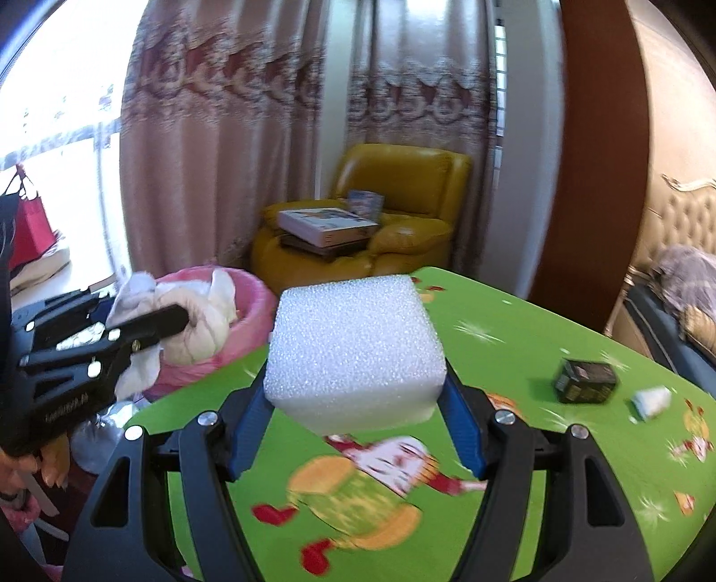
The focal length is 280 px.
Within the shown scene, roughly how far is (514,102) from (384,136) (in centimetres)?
96.2

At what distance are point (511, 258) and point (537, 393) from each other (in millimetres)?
1342

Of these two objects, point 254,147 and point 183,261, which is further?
point 254,147

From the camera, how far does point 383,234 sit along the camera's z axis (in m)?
1.04

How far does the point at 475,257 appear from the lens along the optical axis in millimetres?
1654

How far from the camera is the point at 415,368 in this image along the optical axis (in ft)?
0.30

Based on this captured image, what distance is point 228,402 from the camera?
0.08 meters

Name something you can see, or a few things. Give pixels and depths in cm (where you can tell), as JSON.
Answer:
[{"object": "pink trash bin", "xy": [254, 313], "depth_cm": 32.7}, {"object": "white paper scrap", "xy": [651, 400]}, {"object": "wad", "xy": [203, 322], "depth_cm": 14.9}, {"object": "small dark box", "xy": [586, 381], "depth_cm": 21.5}]

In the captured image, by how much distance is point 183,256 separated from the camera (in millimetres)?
1056

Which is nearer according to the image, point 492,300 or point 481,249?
point 492,300

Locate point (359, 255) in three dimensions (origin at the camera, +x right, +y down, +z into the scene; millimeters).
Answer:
(5, -166, 1195)

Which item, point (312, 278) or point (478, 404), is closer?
point (478, 404)

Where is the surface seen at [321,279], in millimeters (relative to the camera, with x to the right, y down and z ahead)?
(-147, -58, 1097)

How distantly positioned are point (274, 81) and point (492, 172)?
1363 millimetres

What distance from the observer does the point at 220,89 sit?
34.61 inches

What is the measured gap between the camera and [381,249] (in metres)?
1.04

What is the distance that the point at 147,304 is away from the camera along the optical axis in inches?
5.02

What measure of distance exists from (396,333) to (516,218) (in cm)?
151.1
